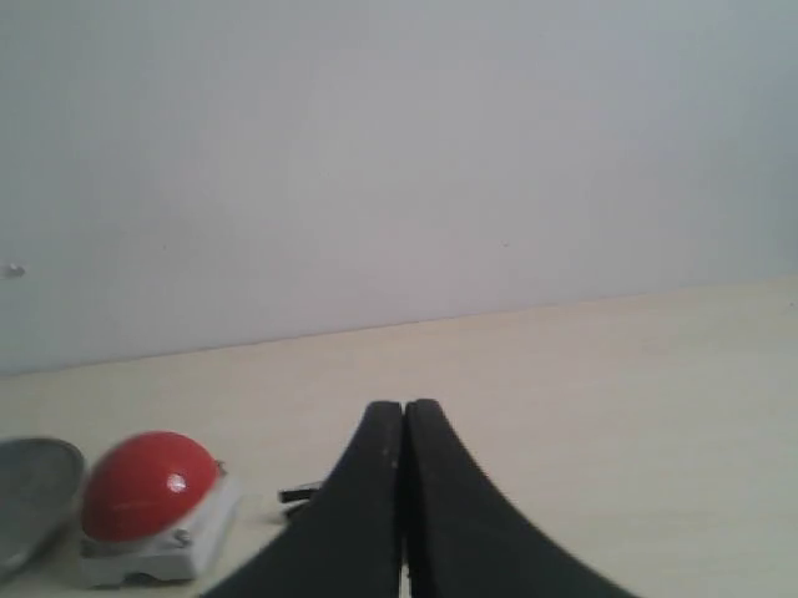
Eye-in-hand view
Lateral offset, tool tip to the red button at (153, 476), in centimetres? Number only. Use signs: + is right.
-15.7
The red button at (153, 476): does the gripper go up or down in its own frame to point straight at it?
down
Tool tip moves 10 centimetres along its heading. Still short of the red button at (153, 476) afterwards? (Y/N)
Y
